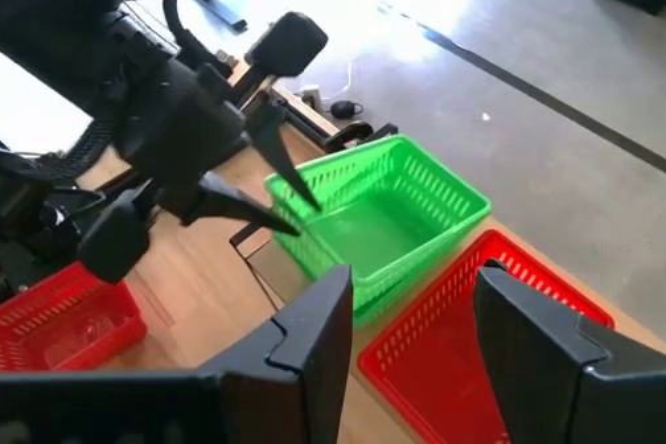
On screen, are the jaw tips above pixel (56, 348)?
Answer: yes
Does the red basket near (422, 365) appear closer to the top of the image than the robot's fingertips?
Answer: no
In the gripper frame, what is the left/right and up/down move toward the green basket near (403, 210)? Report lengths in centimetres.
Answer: 2.1 cm to the right, 11.9 cm down
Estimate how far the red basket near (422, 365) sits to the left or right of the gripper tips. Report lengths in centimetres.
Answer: 2.8 cm to the right
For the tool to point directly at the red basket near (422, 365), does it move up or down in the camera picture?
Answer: down
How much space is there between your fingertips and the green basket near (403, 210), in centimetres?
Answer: 37.9 cm
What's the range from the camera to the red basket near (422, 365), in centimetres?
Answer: 35.5 cm
